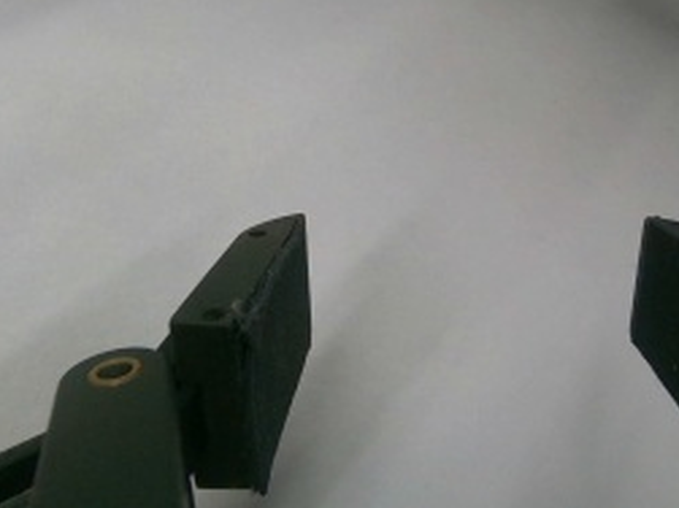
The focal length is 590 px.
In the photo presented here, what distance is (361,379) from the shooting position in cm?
14.0

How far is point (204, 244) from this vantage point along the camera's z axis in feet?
0.487

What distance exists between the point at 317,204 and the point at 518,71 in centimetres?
9.9

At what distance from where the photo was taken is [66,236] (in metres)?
0.142

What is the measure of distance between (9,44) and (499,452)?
0.538 feet

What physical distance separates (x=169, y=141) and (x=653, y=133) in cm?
16.9

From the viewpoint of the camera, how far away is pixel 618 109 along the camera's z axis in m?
0.210

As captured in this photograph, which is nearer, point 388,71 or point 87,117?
point 87,117

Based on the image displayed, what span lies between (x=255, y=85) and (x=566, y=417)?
128mm

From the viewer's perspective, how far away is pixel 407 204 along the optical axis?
6.60 inches

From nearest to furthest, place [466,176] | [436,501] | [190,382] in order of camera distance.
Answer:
1. [190,382]
2. [436,501]
3. [466,176]

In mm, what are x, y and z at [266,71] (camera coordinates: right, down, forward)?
(-21, -55, 181)

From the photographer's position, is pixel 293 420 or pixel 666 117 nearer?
pixel 293 420

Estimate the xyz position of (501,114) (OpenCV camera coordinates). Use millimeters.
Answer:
(55, -47, 194)

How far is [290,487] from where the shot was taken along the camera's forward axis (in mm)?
125

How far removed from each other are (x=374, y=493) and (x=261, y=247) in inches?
2.68

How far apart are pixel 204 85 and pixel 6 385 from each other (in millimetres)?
93

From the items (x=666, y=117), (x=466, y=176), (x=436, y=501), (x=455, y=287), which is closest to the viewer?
(x=436, y=501)

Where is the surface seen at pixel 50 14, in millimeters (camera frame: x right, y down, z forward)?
(-80, -67, 174)

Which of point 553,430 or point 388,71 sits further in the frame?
point 388,71

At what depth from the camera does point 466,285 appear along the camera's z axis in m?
0.158

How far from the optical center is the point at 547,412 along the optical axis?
145mm

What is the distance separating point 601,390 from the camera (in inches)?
5.95
